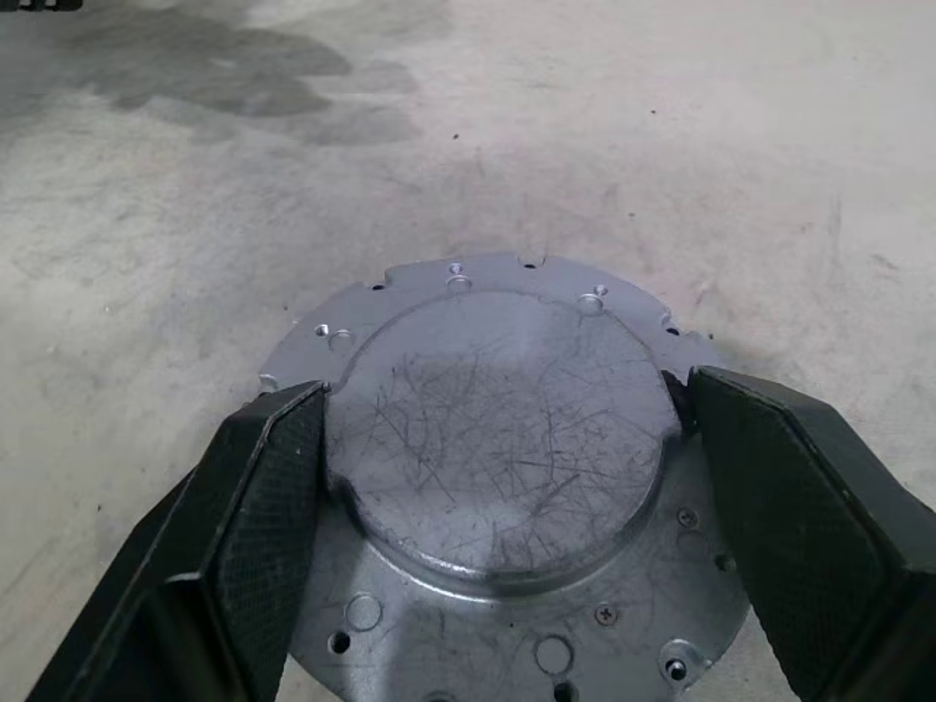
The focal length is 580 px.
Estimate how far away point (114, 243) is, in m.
0.19
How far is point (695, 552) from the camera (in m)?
0.09
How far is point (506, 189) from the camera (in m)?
0.19
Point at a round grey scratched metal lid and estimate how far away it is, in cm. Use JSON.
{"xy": [521, 547], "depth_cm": 8.1}
